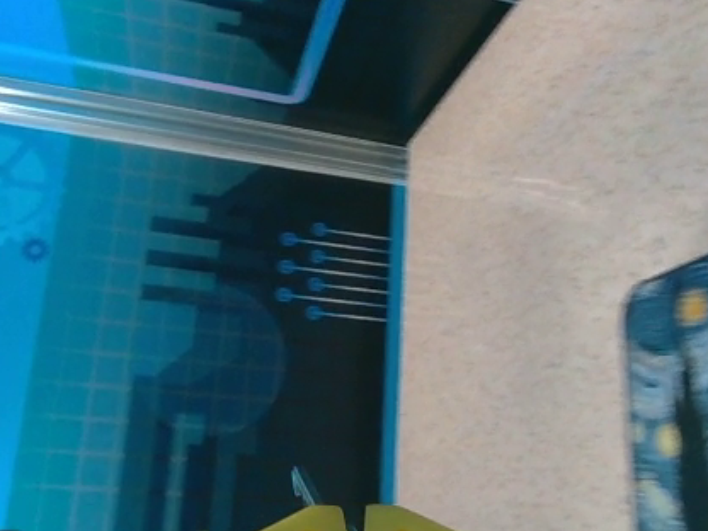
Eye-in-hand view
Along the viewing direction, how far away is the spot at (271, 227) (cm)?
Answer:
The camera is 85.0 centimetres from the spot at (271, 227).
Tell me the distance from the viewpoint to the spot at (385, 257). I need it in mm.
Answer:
Somewhere near 878 millimetres.
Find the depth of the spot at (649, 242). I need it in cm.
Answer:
It's 37.0 centimetres away.
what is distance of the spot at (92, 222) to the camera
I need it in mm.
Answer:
Estimated at 795 millimetres.
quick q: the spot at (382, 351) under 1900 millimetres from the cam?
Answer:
yes
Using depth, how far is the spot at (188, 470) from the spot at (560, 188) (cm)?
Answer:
~51.7 centimetres
